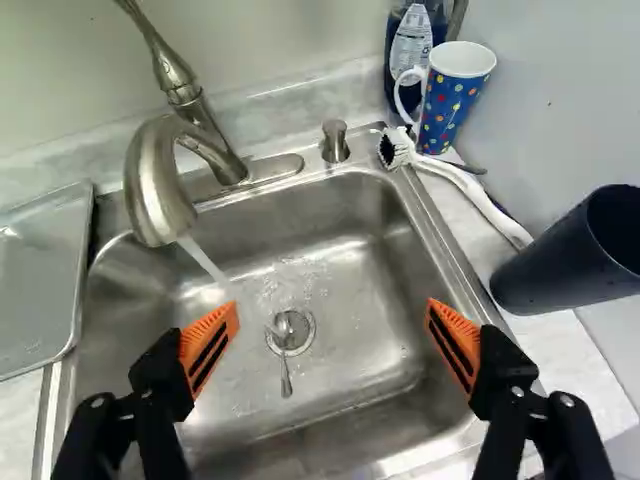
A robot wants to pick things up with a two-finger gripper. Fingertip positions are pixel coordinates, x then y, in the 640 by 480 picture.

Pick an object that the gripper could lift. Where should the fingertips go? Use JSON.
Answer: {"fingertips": [[318, 142], [352, 139]]}

